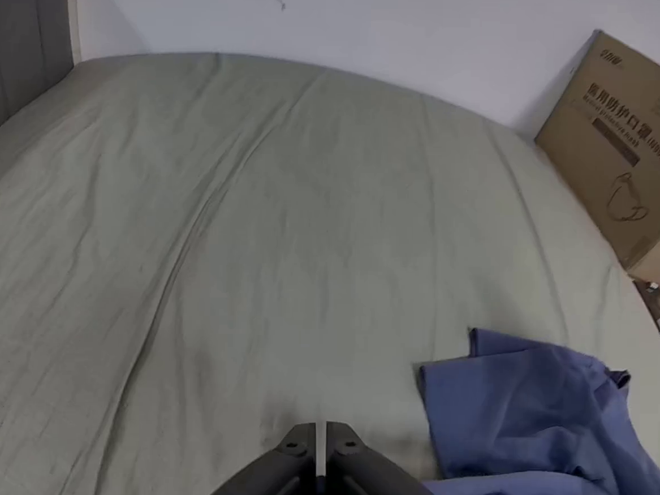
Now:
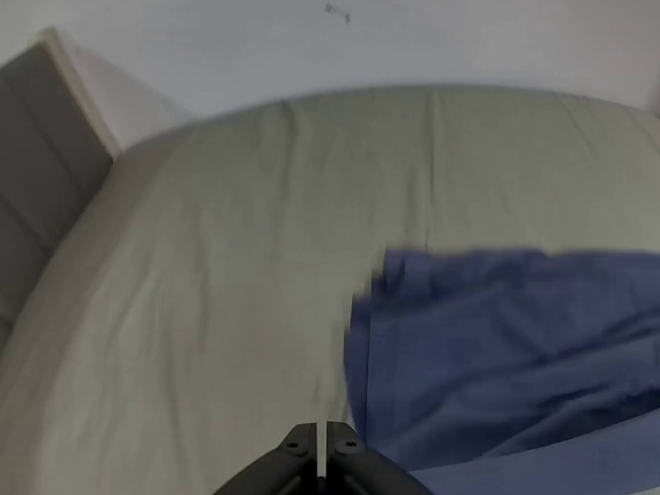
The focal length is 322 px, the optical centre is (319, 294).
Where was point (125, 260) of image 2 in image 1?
[79, 115]
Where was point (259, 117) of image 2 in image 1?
[196, 59]
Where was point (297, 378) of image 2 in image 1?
[178, 165]
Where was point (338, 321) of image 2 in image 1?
[210, 148]
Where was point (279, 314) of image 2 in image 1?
[176, 142]
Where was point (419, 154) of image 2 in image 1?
[293, 97]
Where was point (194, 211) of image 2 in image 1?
[136, 97]
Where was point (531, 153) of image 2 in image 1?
[372, 113]
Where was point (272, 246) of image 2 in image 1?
[183, 117]
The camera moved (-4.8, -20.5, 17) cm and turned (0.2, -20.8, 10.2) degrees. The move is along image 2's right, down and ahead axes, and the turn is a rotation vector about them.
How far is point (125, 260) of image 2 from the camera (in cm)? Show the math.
Same point in image 1: (79, 115)
Lens distortion: too large to triangulate
Depth ≈ 36.7 cm
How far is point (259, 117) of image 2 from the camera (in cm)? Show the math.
Same point in image 1: (196, 59)
Lens distortion: too large to triangulate
Depth ≈ 53.2 cm
